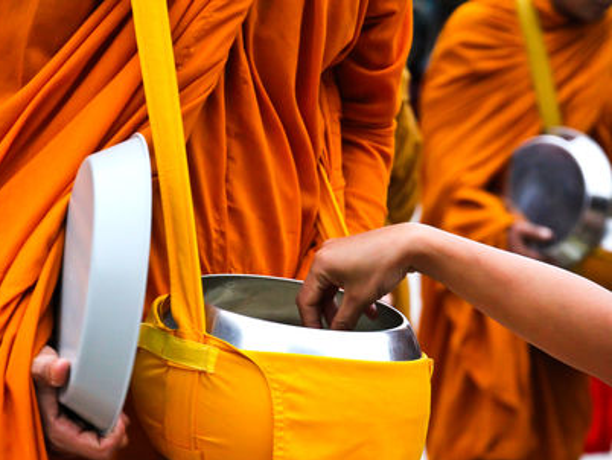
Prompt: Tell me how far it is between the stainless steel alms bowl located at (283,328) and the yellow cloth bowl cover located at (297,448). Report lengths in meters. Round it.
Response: roughly 0.1 m

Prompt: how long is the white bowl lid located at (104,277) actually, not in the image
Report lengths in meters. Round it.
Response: roughly 0.2 m

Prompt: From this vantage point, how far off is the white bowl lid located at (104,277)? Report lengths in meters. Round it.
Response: roughly 1.5 m

